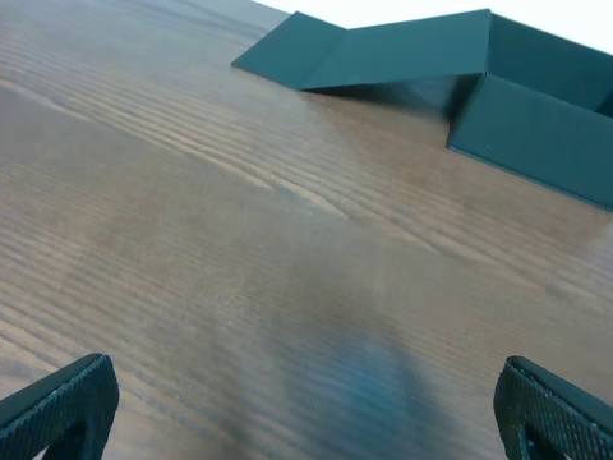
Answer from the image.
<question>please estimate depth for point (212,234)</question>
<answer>about 28.2 centimetres</answer>
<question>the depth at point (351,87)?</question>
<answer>about 46.4 centimetres</answer>
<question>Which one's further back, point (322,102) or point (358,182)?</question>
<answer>point (322,102)</answer>
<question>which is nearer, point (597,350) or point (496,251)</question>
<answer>point (597,350)</answer>
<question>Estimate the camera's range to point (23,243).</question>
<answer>about 24.7 centimetres</answer>
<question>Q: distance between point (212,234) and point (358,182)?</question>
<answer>about 13.6 centimetres</answer>
